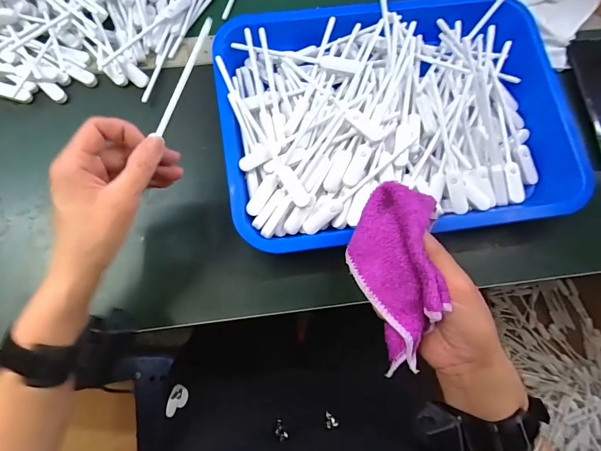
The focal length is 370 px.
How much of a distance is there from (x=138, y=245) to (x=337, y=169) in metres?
0.222

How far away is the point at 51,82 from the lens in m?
0.391

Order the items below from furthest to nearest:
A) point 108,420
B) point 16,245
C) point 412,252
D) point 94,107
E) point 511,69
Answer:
point 108,420 > point 511,69 > point 94,107 > point 16,245 > point 412,252

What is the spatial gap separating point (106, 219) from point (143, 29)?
27.6cm

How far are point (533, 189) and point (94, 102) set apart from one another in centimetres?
50.8

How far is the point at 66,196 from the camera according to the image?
256mm

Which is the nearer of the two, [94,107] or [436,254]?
[436,254]

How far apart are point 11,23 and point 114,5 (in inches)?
4.58

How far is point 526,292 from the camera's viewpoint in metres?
1.020

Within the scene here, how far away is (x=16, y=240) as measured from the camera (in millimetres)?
366

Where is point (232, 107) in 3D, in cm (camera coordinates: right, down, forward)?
(-7.2, -12.3, 37.8)

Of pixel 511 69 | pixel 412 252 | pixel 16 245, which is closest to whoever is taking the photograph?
pixel 412 252

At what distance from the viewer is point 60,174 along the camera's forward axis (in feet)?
0.827

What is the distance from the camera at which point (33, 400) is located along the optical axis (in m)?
0.274

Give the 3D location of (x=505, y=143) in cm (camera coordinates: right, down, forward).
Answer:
(22.3, -9.2, 43.8)

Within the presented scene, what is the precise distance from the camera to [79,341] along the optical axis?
0.957ft

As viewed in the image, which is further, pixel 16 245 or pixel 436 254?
pixel 16 245

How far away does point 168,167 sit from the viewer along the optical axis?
316mm

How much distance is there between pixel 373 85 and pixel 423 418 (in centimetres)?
31.8

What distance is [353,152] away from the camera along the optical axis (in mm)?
377

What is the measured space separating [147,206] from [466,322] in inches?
12.56

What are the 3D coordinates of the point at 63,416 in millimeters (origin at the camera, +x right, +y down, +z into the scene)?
(-205, 164, 306)

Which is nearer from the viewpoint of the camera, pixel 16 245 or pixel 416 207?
pixel 416 207
